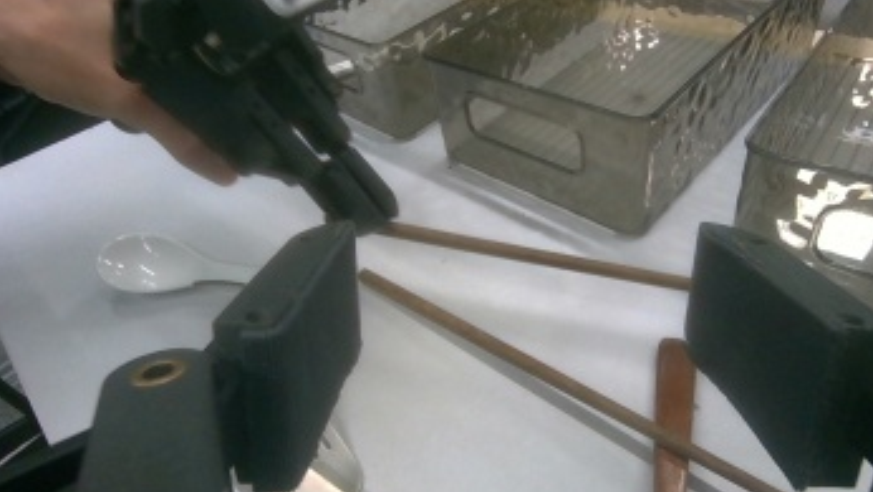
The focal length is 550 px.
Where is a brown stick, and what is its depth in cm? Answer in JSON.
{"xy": [374, 281], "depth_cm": 30.0}
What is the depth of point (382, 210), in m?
0.27
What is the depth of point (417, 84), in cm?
38.8
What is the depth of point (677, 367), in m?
0.23
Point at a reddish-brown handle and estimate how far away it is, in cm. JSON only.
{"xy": [677, 374], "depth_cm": 22.8}
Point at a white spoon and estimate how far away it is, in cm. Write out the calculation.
Position in the image: (145, 263)
Endpoints: (97, 263), (230, 263)
Apparent span = 230 - 97 = 133 px
True span ≈ 8.0 cm
Distance = focal length × true span / apparent span = 550 × 8.0 / 133 = 33.1 cm
